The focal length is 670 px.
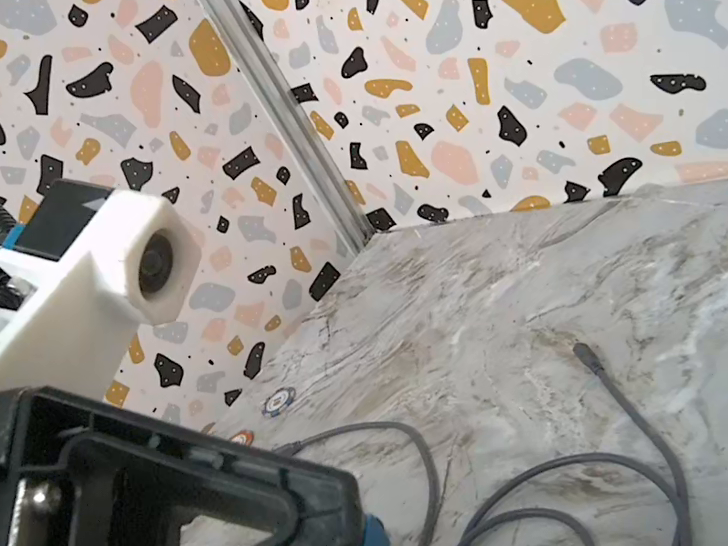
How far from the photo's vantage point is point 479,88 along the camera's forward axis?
2.361 ft

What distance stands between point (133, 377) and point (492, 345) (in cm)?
41.8

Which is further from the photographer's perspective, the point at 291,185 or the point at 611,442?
the point at 291,185

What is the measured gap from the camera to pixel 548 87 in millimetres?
674

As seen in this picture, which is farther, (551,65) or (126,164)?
(126,164)

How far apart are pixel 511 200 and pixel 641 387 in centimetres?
36.2

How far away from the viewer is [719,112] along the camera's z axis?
599mm

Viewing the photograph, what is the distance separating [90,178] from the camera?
0.741m

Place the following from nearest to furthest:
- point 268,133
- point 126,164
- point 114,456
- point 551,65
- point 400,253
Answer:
1. point 114,456
2. point 551,65
3. point 126,164
4. point 400,253
5. point 268,133

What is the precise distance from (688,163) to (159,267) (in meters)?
0.571

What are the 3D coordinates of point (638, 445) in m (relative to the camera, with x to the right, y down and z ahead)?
(0.165, 0.097, 0.419)

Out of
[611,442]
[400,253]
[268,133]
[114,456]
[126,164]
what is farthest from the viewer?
[268,133]

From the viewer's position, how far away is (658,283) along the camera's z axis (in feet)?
1.740

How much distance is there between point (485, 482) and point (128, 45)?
609 millimetres

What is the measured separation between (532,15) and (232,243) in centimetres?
42.9

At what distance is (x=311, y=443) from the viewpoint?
60.4cm

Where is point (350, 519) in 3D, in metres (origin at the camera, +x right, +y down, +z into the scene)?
(-0.003, 0.047, 0.137)

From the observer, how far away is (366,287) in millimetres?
804

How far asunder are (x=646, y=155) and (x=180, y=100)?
523 mm

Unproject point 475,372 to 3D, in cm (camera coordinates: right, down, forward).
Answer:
(9.0, 7.6, 56.2)

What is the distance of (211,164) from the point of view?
2.739 ft

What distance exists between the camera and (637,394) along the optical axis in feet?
1.483

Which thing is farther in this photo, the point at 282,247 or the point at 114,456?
the point at 282,247
